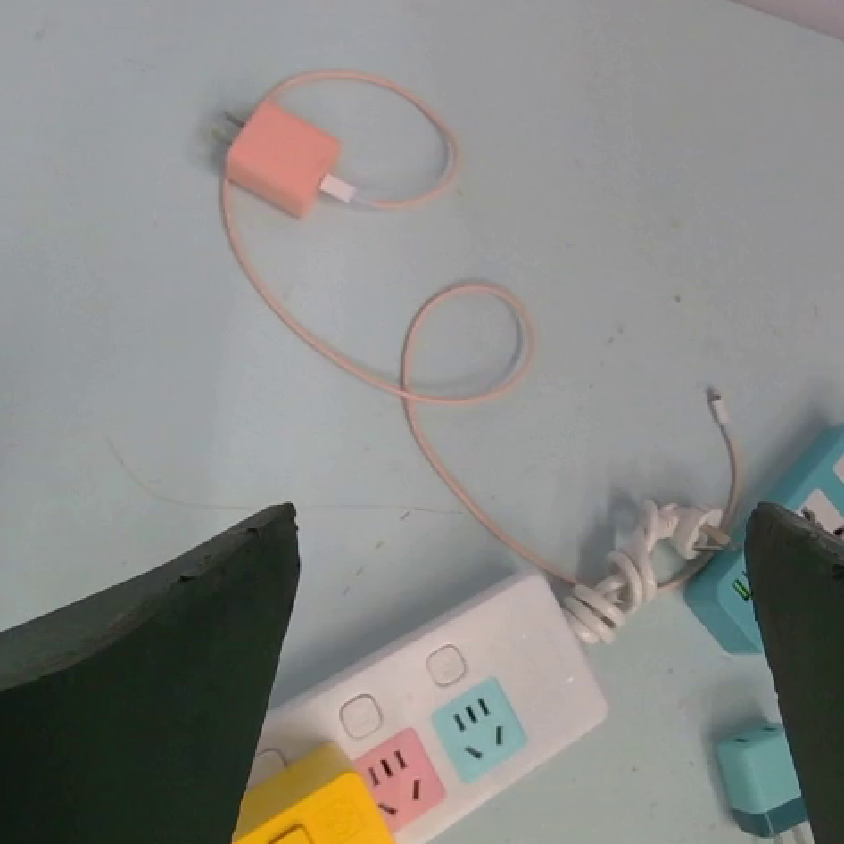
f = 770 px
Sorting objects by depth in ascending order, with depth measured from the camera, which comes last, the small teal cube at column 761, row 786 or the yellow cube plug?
the small teal cube
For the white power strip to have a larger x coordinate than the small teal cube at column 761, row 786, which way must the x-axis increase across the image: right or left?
left
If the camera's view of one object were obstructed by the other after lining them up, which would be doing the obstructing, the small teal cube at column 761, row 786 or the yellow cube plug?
the yellow cube plug
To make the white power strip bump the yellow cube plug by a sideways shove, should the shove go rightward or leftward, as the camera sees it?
leftward
